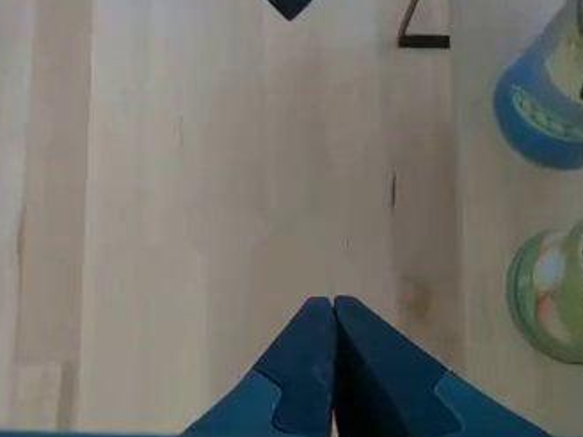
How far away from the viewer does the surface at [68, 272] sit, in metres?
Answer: Roughly 0.43 m from the viewpoint.
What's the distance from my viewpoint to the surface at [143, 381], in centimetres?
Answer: About 41 cm from the camera.
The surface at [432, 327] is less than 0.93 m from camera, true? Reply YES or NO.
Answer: YES.
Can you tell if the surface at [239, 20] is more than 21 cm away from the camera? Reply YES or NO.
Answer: YES.
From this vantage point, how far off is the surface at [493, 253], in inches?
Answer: It's roughly 12 in from the lens.
